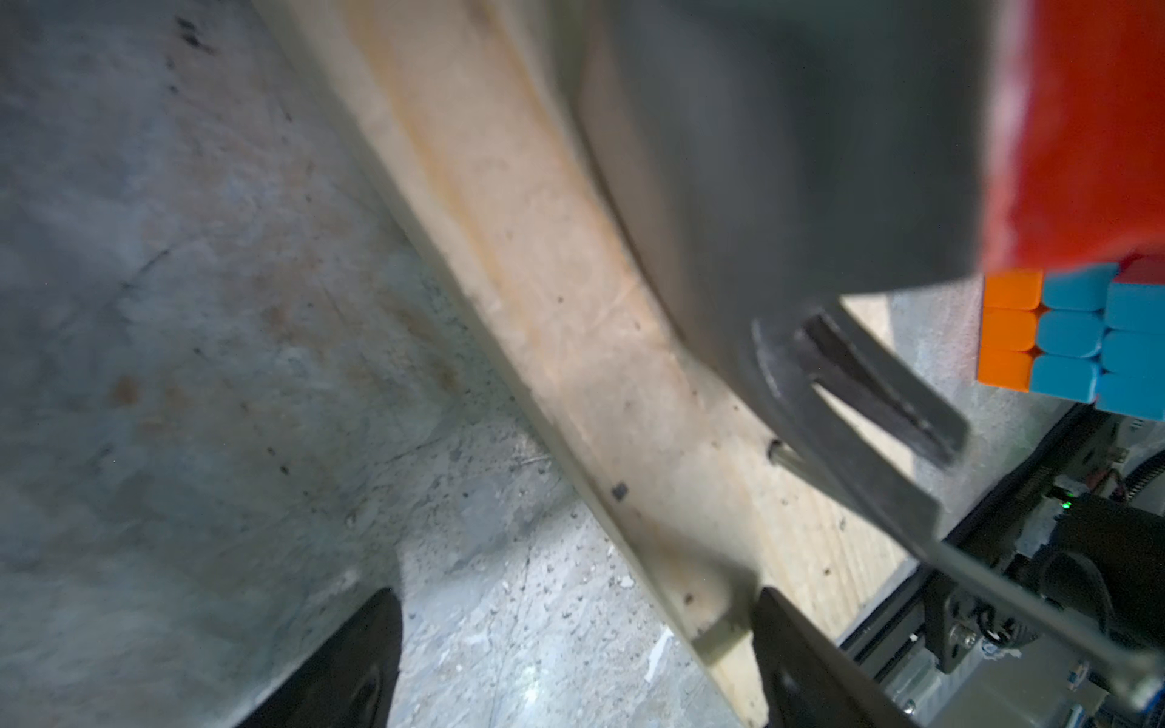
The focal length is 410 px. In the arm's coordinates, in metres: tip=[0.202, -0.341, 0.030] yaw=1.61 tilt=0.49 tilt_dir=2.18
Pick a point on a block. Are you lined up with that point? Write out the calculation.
Block: at (1053, 372)
Spot straight below the gripper: (541, 545)
Error right in the picture ≈ 0.223 m
Error up in the picture ≈ 0.031 m
Picture right, in the arm's axes = (cos(yaw), sin(yaw)) = (cos(1.61), sin(1.61)) = (-0.039, 0.999)
Picture up, in the arm's axes = (-sin(yaw), cos(yaw)) = (-0.999, -0.039)
Move = error right × picture right + error up × picture up = 0.223 × (-0.039, 0.999) + 0.031 × (-0.999, -0.039) = (-0.040, 0.222) m
New position = tip + move = (0.202, -0.341) + (-0.040, 0.222) = (0.162, -0.119) m
Length of the move = √((-0.040)² + 0.222²) = 0.226 m
Lined up (within 0.02 m)? 0.226 ≥ 0.02, so no
